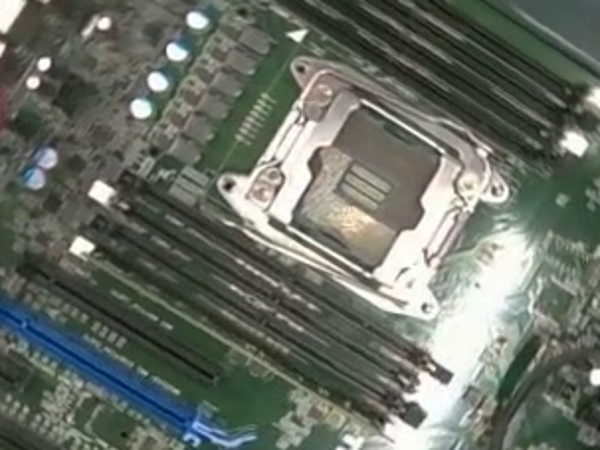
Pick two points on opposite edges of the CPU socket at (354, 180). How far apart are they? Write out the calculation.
True size ≈ 8.5 cm
Opposite edges: (275, 135), (455, 239)
Size in pixels = √((455 − 275)² + (239 − 135)²) = 208 px
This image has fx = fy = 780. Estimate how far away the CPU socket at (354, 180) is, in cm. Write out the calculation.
Depth = focal length × true size / size in pixels = 780 × 8.5 / 208 = 31.9 cm
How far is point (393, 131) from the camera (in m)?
0.32
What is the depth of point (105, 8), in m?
0.31
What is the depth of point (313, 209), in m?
0.32
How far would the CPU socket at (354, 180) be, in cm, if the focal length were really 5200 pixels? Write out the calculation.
Depth = focal length × true size / size in pixels = 5200 × 8.5 / 208 = 212.5 cm
